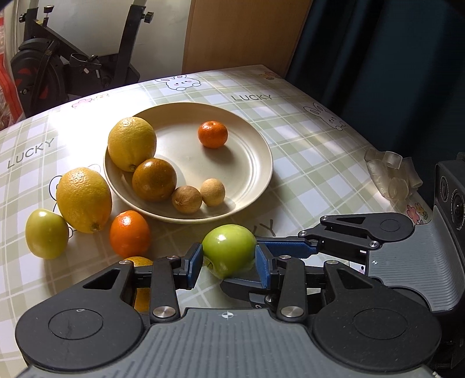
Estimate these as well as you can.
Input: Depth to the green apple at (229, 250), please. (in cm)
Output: 14.5 cm
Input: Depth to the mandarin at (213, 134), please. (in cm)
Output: 25.7 cm
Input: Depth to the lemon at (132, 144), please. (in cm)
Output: 19.5 cm
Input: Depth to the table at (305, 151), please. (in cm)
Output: 31.8 cm
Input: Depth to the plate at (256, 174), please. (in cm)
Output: 25.3 cm
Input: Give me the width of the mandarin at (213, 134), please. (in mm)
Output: 38 mm
